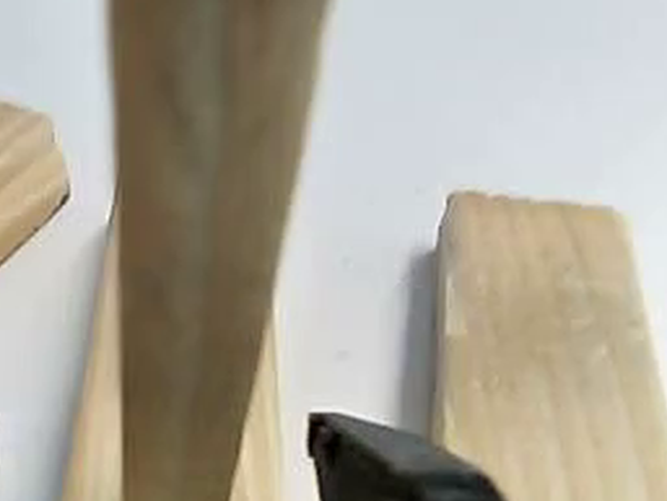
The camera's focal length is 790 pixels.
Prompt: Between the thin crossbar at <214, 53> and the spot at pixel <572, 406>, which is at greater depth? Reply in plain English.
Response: Of the thin crossbar at <214, 53> and the spot at pixel <572, 406>, the camera is farther from the spot at pixel <572, 406>.

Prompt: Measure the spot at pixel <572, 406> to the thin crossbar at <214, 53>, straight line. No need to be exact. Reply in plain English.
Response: Measured in 3D, the distance from the spot at pixel <572, 406> to the thin crossbar at <214, 53> is 11cm.

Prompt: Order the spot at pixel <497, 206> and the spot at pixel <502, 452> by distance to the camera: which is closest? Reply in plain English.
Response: Between the spot at pixel <497, 206> and the spot at pixel <502, 452>, the one more in the foreground is the spot at pixel <502, 452>.

